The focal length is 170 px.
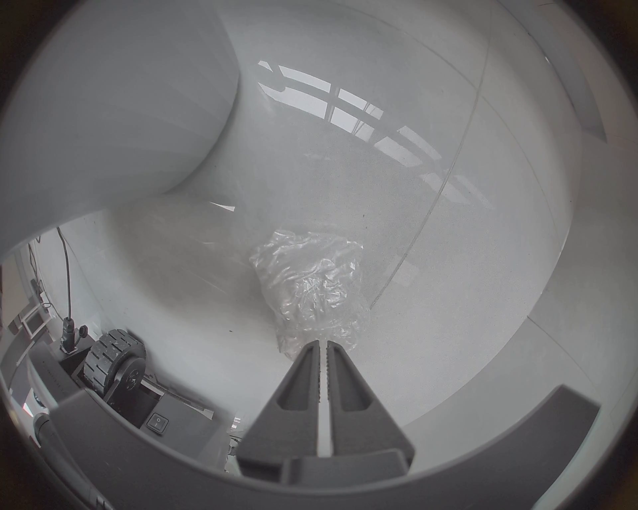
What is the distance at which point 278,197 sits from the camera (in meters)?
0.143

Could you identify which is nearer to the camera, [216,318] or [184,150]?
[184,150]

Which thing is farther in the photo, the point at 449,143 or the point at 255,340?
the point at 255,340

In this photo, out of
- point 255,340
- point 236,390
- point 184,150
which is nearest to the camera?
point 184,150

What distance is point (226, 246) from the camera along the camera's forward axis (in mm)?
154

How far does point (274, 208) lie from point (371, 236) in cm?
9.2

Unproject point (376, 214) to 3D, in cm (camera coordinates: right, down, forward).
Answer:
(5.2, -3.8, 15.2)

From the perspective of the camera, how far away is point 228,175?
0.436ft

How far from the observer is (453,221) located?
0.157 meters

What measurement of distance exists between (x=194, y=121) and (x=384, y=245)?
184 mm

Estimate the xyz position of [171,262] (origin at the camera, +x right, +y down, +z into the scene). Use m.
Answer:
(-0.163, 0.008, 0.154)

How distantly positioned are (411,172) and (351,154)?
60 mm

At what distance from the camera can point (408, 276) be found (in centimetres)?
17.6

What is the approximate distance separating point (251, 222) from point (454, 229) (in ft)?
0.694

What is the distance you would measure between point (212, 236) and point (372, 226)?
6.04 inches

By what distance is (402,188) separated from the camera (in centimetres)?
14.4

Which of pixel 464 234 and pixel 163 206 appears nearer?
pixel 163 206

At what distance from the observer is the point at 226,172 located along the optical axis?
132 mm

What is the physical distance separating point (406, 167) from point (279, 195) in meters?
0.118

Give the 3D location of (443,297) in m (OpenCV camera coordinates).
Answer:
(0.159, 0.054, 0.190)

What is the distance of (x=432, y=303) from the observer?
0.192 m

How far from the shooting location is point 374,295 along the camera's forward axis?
18.2 centimetres

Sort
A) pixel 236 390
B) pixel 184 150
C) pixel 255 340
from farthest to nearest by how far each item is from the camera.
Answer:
pixel 236 390, pixel 255 340, pixel 184 150
